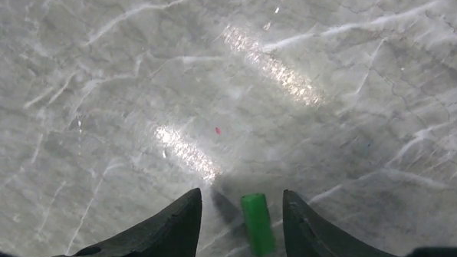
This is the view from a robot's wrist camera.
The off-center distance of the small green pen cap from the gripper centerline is 0.7 centimetres right.
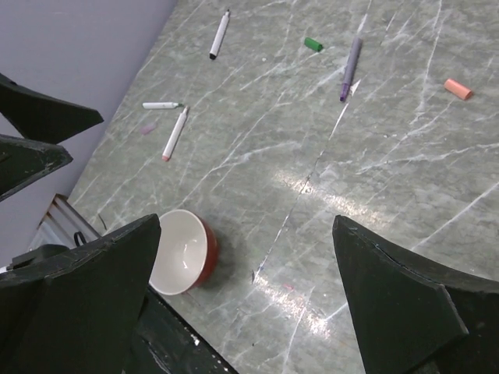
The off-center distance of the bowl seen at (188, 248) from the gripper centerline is 9.9 centimetres left.
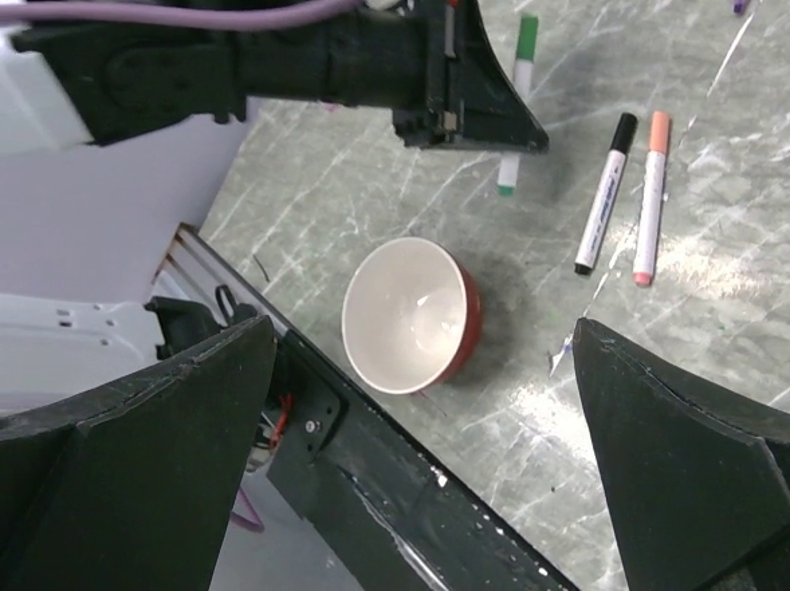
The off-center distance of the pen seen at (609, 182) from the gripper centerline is 12.6 centimetres right.
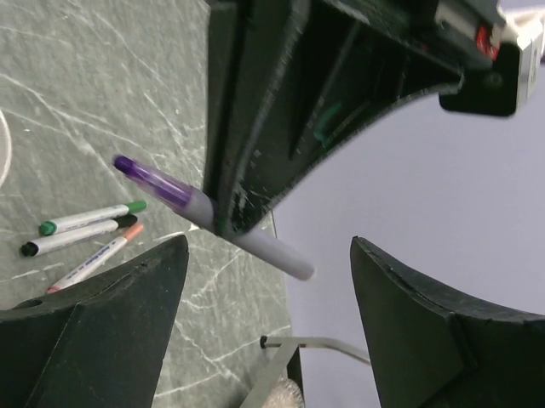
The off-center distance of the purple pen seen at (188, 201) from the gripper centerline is 2.4 centimetres left.
